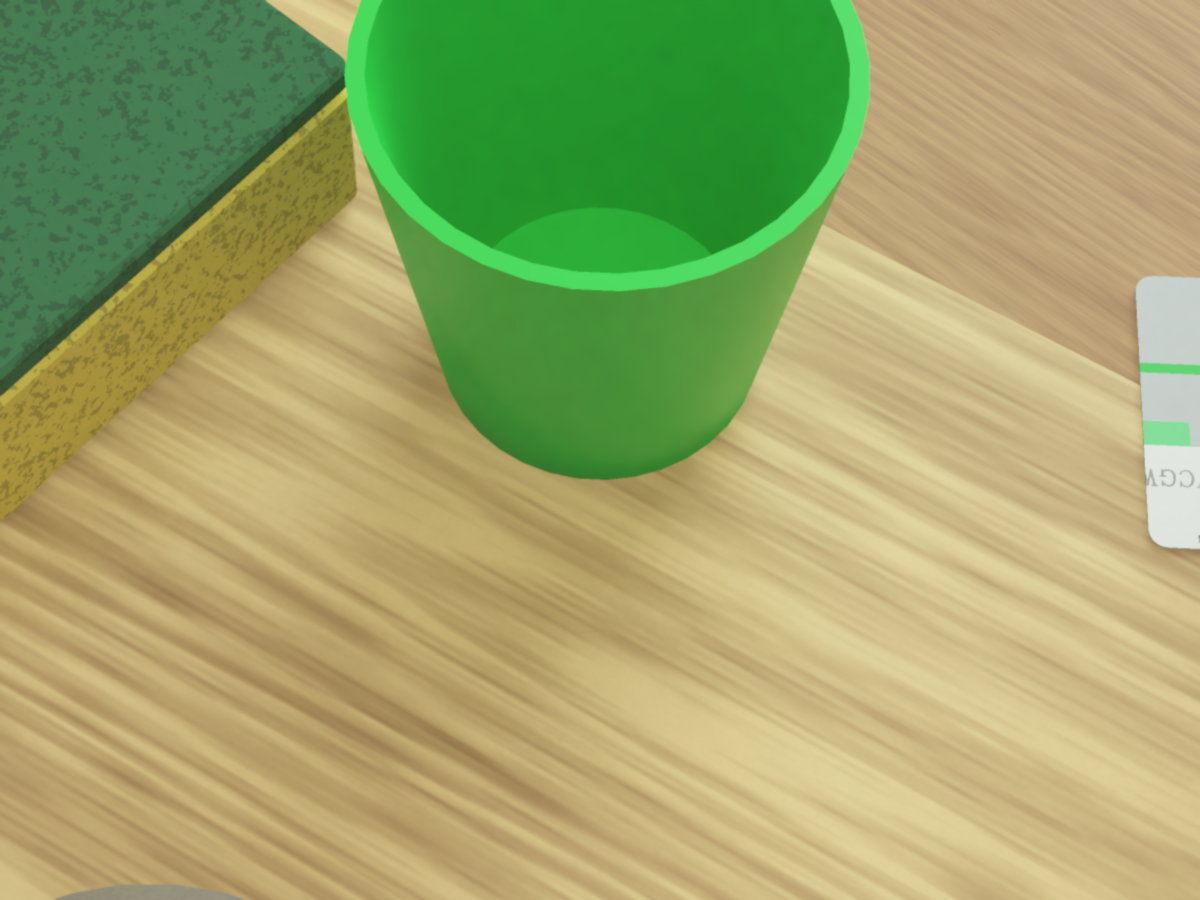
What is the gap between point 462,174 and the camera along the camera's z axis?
51.9 cm

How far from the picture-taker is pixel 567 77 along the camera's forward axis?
518 mm

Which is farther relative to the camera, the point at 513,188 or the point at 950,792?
the point at 513,188

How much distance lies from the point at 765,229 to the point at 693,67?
0.067m

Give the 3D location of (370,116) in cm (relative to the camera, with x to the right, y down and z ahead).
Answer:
(-3.4, -5.0, 46.1)

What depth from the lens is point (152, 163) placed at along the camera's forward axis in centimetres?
50.4

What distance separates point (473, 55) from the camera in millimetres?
503

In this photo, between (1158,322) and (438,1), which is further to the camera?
(1158,322)

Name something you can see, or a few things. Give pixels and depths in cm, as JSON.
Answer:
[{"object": "cup", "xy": [605, 190], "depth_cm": 54.0}]

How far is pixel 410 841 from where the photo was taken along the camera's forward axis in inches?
19.26

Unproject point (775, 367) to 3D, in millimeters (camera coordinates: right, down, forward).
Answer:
(30, -14, 533)

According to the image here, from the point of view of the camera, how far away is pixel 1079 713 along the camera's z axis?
502mm

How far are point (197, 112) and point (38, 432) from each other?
0.194 feet

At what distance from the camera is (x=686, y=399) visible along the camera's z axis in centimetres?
49.5

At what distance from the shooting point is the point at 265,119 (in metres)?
0.508

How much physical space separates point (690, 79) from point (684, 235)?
3.7cm

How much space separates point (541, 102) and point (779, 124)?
0.044 metres
